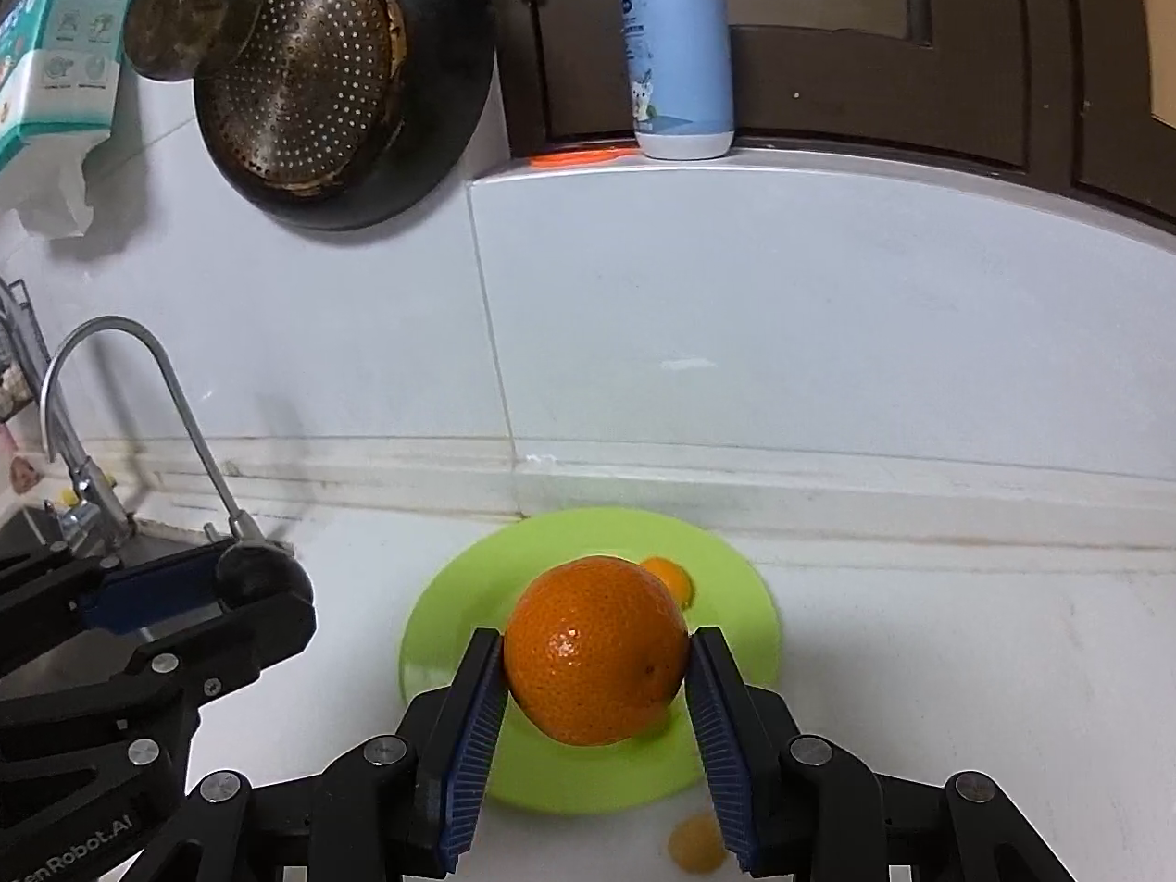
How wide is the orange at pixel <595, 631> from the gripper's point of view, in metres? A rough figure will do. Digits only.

0.04

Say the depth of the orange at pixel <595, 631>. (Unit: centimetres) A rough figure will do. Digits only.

10

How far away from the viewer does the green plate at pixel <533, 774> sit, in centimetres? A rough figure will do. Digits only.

25

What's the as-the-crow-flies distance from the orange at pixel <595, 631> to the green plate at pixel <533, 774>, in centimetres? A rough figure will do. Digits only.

19

